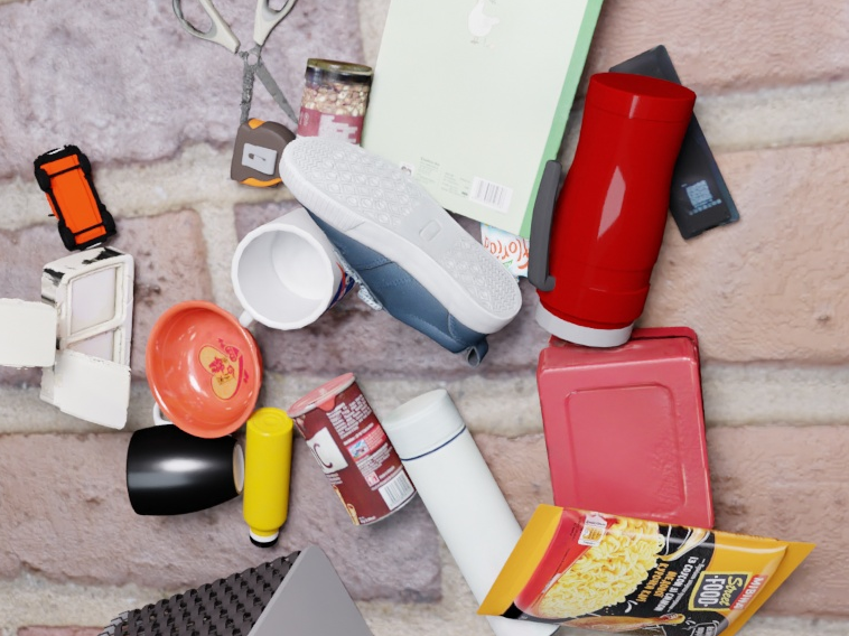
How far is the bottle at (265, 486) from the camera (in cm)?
97.6
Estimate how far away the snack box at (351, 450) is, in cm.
93.1
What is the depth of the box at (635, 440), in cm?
83.6
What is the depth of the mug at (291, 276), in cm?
90.4
